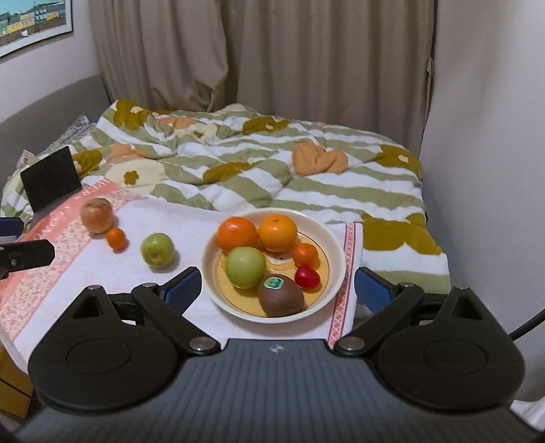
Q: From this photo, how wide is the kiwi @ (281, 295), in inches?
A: I'd put it at 2.1 inches.
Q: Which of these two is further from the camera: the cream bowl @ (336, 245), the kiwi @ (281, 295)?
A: I'd go with the cream bowl.
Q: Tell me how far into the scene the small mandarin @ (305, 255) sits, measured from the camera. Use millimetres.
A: The small mandarin @ (305, 255) sits about 345 millimetres away.
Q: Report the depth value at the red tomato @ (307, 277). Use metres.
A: About 0.321 metres from the camera.
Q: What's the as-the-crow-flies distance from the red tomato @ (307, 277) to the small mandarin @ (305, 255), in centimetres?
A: Roughly 3.5 centimetres in a straight line.
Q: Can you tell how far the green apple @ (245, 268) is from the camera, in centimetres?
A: The depth is 30.8 centimetres.
